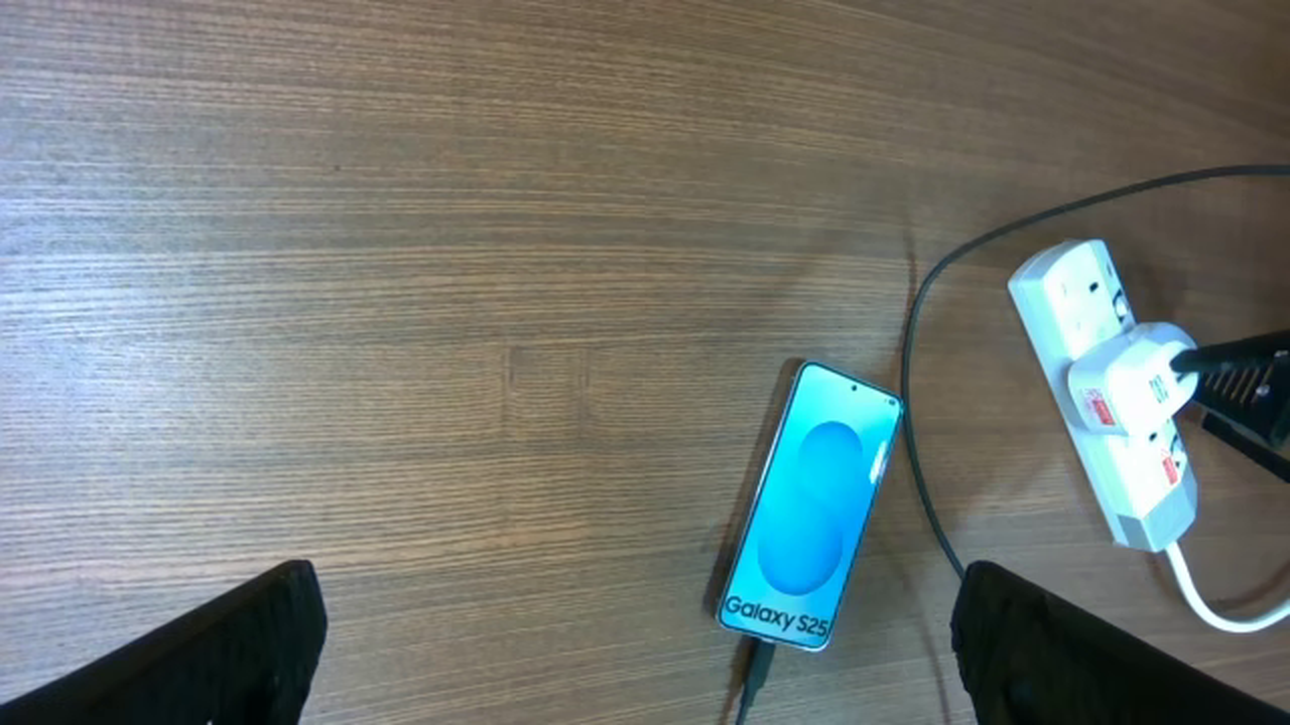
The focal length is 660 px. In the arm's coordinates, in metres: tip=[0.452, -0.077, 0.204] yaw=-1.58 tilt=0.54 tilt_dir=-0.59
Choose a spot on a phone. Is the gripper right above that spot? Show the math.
Phone: pixel (835, 436)
Spot straight below the gripper: (498, 430)
Error right in the picture ≈ 0.175 m
Error up in the picture ≈ -0.007 m
Picture right, in the arm's axes = (cos(yaw), sin(yaw)) = (cos(-1.58), sin(-1.58)) = (-0.009, -1.000)
Picture up, in the arm's axes = (-sin(yaw), cos(yaw)) = (1.000, -0.009)
Move = error right × picture right + error up × picture up = 0.175 × (-0.009, -1.000) + (-0.007) × (1.000, -0.009) = (-0.009, -0.175) m
New position = tip + move = (0.452, -0.077) + (-0.009, -0.175) = (0.443, -0.252) m
Distance to move = √((-0.009)² + (-0.175)²) = 0.175 m
Lined up (within 0.02 m)? 0.175 ≥ 0.02, so no
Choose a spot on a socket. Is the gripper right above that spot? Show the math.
Socket: pixel (1069, 291)
Spot straight below the gripper: (498, 430)
Error right in the picture ≈ 0.319 m
Error up in the picture ≈ 0.074 m
Picture right, in the arm's axes = (cos(yaw), sin(yaw)) = (cos(-1.58), sin(-1.58)) = (-0.009, -1.000)
Picture up, in the arm's axes = (-sin(yaw), cos(yaw)) = (1.000, -0.009)
Move = error right × picture right + error up × picture up = 0.319 × (-0.009, -1.000) + 0.074 × (1.000, -0.009) = (0.071, -0.320) m
New position = tip + move = (0.452, -0.077) + (0.071, -0.320) = (0.523, -0.397) m
Distance to move = √(0.071² + (-0.320)²) = 0.328 m
Lined up (within 0.02 m)? 0.328 ≥ 0.02, so no
